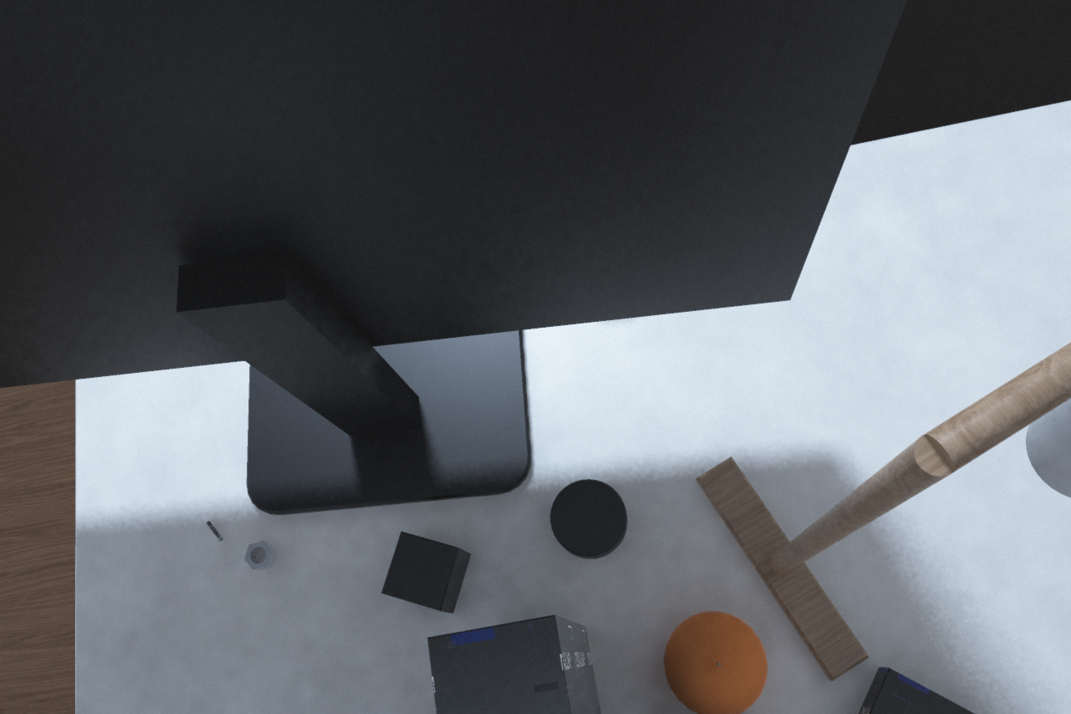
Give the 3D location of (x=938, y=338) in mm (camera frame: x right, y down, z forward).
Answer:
(299, -14, 679)

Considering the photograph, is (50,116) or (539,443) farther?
(539,443)

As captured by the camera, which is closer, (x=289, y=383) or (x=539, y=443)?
(x=289, y=383)

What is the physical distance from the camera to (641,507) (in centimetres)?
66.8

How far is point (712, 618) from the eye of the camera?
0.593m

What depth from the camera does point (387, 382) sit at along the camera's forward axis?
2.022ft

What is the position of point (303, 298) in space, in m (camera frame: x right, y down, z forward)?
(-0.118, -0.030, 0.467)

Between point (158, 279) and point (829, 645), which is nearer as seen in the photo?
point (158, 279)

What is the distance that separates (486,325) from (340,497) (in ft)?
0.678

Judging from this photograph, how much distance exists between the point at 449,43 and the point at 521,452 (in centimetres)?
41.2

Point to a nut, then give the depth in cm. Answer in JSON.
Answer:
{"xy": [253, 552], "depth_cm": 68.7}

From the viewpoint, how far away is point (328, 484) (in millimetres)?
692

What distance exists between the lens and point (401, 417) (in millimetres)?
662

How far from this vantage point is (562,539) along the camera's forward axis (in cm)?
64.6

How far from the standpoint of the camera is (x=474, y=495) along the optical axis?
67.8cm

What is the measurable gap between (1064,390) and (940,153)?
0.505 metres

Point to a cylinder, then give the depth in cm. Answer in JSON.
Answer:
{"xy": [588, 518], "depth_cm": 64.8}

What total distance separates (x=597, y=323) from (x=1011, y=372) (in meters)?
0.303

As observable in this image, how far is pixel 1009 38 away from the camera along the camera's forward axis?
1023 millimetres
